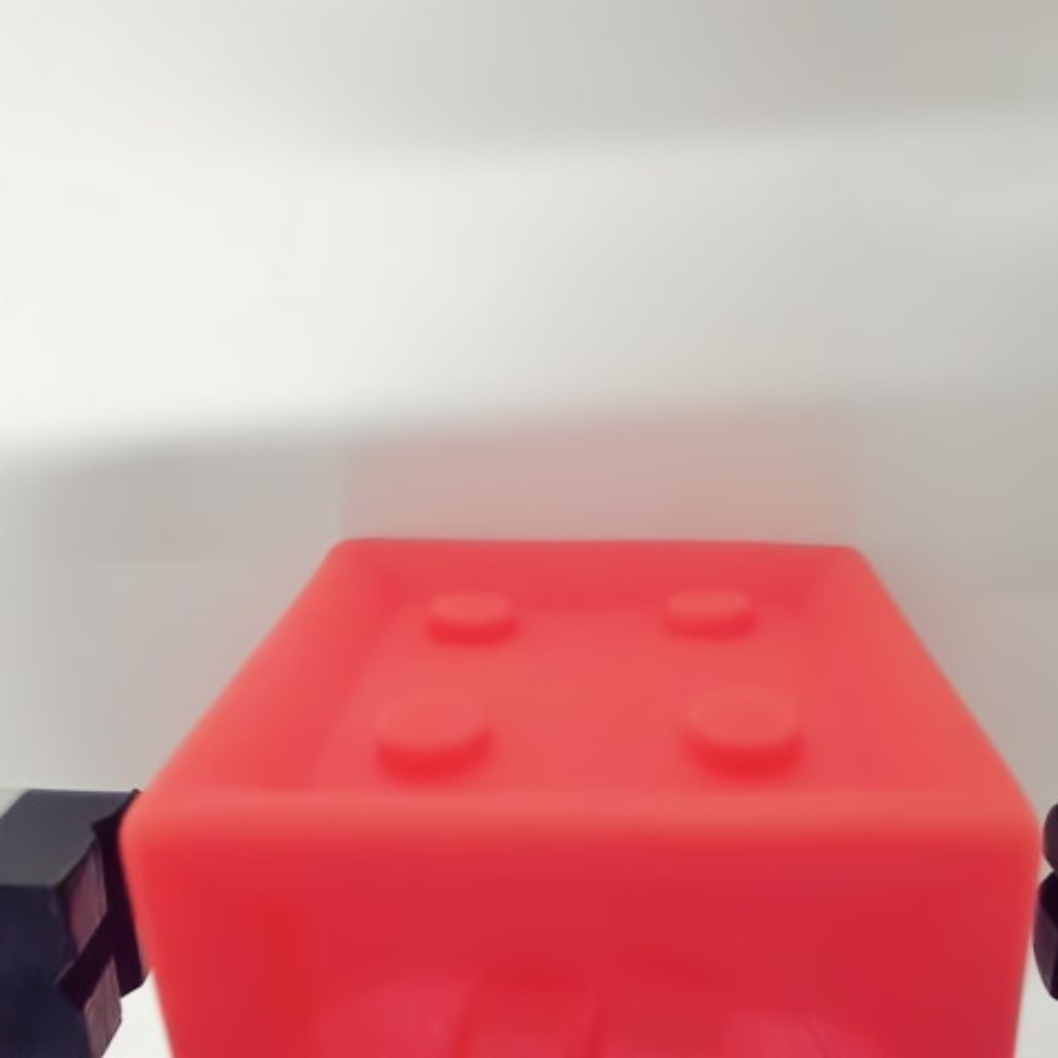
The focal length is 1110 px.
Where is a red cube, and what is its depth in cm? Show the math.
Pixel: (523, 799)
Edges: (142, 799), (1023, 799)
Span in pixels = 1023 − 142 = 881 px
Real span ≈ 5.5 cm
Depth = focal length × real span ÷ span in pixels = 1110 × 5.5 ÷ 881 = 6.9 cm
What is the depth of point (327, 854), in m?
0.068
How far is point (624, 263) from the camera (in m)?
0.107
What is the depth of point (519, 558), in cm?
10.7
